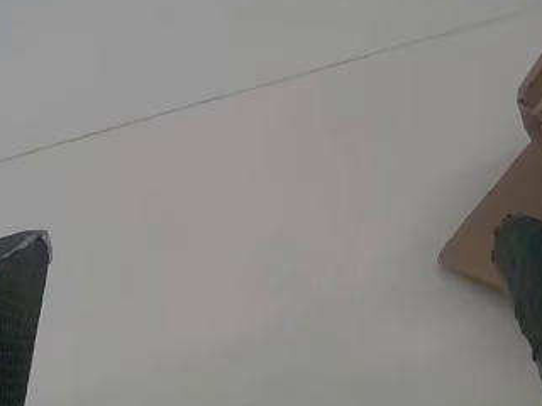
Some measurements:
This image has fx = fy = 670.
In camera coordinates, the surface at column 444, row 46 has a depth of 26.8cm.
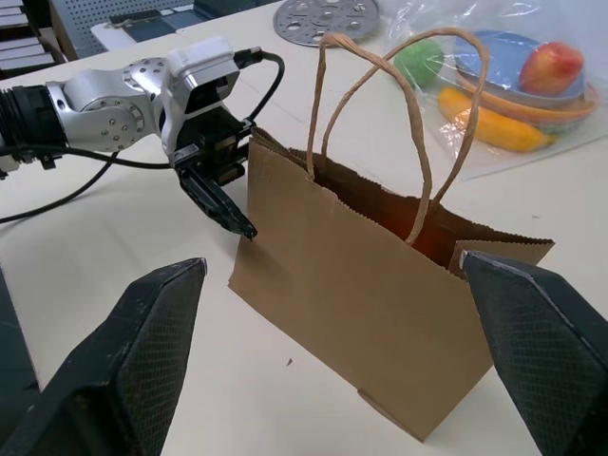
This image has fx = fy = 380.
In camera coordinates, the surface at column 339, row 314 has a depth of 27.1cm.
